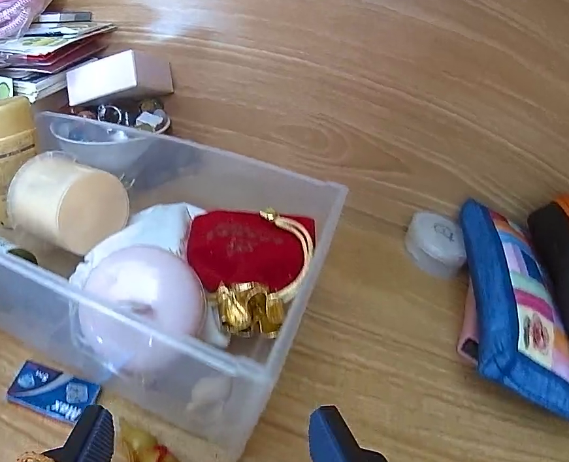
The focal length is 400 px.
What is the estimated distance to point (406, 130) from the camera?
1.155 ft

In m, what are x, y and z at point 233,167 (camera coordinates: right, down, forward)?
(-0.033, -0.044, 0.272)

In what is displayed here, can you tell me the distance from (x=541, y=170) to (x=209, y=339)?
0.34 metres

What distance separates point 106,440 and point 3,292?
4.78 inches

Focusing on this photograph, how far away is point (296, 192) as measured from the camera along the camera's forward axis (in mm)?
268

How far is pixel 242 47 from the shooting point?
34.3cm

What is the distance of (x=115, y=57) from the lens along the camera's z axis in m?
0.29

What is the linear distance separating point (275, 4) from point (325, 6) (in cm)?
4.3

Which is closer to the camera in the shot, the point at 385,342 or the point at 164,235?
the point at 164,235

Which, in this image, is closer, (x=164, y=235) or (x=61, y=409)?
(x=61, y=409)

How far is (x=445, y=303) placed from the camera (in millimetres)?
322

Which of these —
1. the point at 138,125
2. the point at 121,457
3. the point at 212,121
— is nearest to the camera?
the point at 121,457

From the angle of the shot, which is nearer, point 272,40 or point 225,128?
point 272,40

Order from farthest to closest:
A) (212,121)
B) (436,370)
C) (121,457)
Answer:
(212,121)
(436,370)
(121,457)

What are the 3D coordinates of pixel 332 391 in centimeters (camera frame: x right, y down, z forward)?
(3.1, 9.2, 22.2)

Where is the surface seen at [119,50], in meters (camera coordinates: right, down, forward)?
(-0.154, -0.191, 0.358)

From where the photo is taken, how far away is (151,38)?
34.9 cm

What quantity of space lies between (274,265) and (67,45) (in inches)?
10.26

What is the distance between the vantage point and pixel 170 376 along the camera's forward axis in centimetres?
14.9

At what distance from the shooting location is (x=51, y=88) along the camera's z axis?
0.973 feet

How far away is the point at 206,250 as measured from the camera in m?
0.22

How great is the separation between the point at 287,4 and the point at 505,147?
228mm

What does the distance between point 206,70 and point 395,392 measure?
1.030 feet
